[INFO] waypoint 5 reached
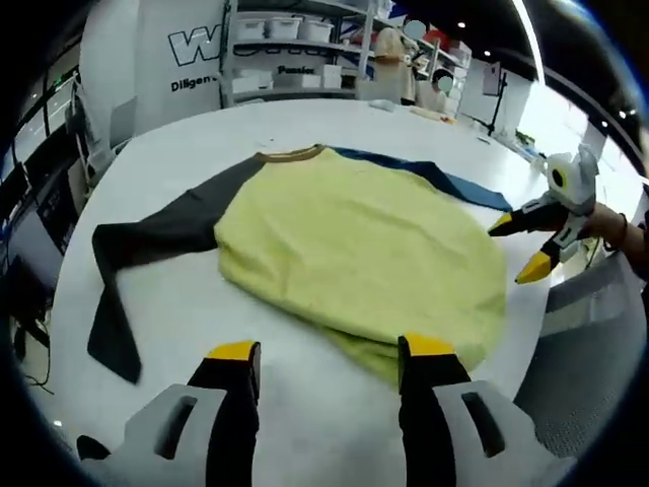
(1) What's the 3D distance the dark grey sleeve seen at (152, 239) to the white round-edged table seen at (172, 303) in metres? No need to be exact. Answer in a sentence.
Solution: The segment joining the dark grey sleeve seen at (152, 239) and the white round-edged table seen at (172, 303) has a length of 0.08 m.
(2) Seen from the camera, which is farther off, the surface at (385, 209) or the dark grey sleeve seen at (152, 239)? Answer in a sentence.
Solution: For the surface at (385, 209) versus the dark grey sleeve seen at (152, 239), the deeper object is the surface at (385, 209).
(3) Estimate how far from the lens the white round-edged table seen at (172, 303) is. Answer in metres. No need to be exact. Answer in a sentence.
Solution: From the viewpoint of this photo, the white round-edged table seen at (172, 303) is 0.15 m away.
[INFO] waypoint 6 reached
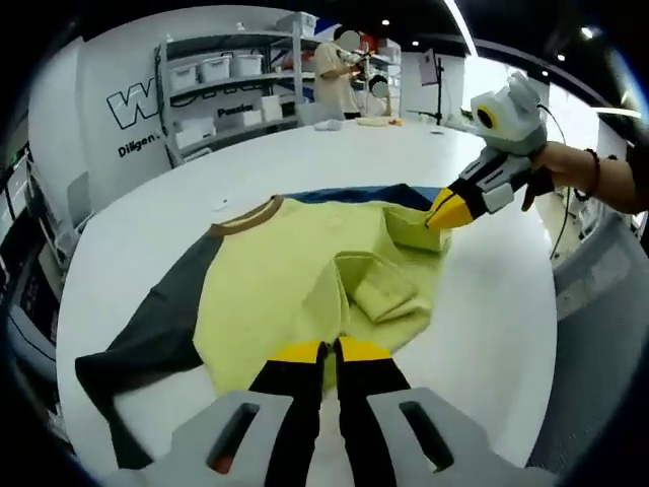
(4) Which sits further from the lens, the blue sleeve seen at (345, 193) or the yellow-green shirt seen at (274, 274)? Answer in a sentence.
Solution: Comparing how far the yellow-green shirt seen at (274, 274) and the blue sleeve seen at (345, 193) are from the camera, the farther is the blue sleeve.
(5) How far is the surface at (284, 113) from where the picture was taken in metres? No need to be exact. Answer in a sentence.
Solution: The surface at (284, 113) sits 2.36 m from the camera.
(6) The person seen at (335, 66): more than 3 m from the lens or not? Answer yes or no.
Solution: No
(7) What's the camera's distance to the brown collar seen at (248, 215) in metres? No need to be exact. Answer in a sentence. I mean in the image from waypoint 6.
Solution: The brown collar seen at (248, 215) appears at a camera distance of 0.34 m.
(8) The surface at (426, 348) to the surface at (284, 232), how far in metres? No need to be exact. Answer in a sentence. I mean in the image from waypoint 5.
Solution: The distance from the surface at (426, 348) to the surface at (284, 232) is 0.18 m.
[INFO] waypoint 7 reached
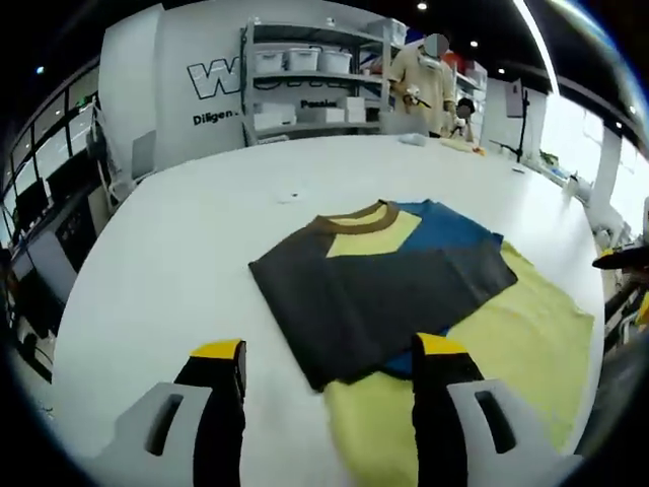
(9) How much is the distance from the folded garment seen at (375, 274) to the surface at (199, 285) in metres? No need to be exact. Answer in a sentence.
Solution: The Euclidean distance from the folded garment seen at (375, 274) to the surface at (199, 285) measures 0.19 m.
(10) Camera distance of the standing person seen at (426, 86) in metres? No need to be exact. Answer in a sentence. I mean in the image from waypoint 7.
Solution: By my estimate, the standing person seen at (426, 86) is 1.11 m from the camera.
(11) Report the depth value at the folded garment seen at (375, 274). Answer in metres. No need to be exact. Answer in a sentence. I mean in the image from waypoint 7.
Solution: Relative to the camera, the folded garment seen at (375, 274) sits at a depth of 0.22 m.
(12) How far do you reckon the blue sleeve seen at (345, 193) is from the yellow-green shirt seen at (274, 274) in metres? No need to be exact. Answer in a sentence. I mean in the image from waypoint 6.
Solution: The 3D distance between the blue sleeve seen at (345, 193) and the yellow-green shirt seen at (274, 274) comes to 0.20 m.
